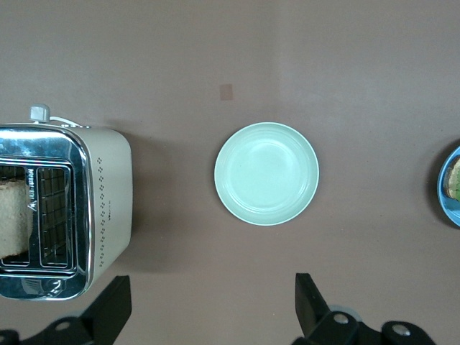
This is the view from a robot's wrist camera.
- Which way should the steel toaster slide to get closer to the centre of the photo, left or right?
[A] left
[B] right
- [B] right
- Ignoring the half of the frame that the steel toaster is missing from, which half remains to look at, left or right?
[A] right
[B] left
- [B] left
